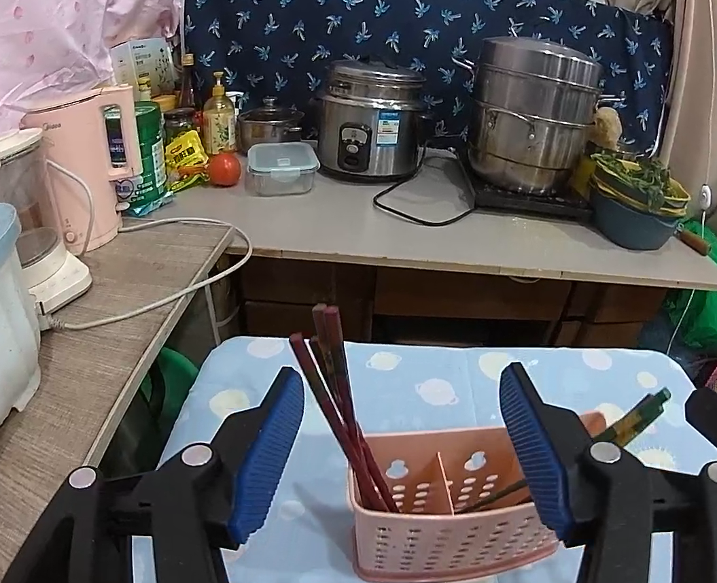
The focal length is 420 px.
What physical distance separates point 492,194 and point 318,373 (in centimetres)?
72.9

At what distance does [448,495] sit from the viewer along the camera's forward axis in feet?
0.883

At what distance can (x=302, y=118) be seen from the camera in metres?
1.042

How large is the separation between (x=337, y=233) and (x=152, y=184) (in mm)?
385

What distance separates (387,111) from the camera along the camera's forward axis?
32.67 inches

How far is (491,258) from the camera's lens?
2.249 ft

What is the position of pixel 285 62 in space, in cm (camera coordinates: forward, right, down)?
(104.9, -22.2, -64.3)

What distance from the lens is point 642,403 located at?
184mm

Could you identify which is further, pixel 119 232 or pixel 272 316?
pixel 272 316

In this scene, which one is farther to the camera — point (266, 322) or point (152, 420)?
point (266, 322)

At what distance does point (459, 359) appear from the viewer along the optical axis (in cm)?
52.8

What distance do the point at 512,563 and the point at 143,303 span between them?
0.503 meters

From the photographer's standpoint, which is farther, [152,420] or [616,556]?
[152,420]

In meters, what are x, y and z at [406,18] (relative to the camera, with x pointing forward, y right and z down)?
(0.931, 0.113, -0.721)

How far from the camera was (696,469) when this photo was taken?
0.343m

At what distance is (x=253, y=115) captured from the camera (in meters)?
1.015

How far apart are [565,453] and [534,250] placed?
2.324 feet

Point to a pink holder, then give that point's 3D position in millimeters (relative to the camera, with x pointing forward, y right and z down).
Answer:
[453,527], at (222, 54, 146)
